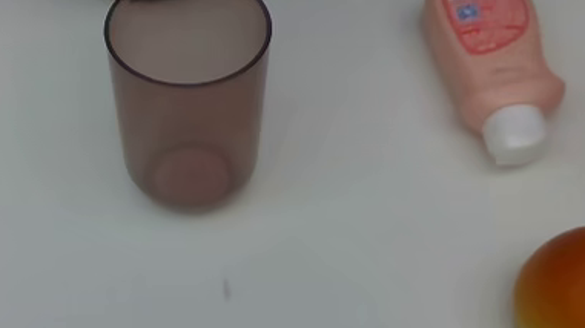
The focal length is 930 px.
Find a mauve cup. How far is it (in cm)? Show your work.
Position in the image: (189, 89)
Edges: (113, 83), (262, 100)
Size in the image = sqrt((262 - 113)^2 + (100 - 83)^2) = 150 px
Physical size: about 6.2 cm
Distance = focal length * physical size / size in the image = 930 * 6.2 / 150 = 38.4 cm
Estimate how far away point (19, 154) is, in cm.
46.1
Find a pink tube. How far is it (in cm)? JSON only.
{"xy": [487, 62], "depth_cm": 44.3}
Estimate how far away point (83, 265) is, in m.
0.419
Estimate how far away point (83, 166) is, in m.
0.455
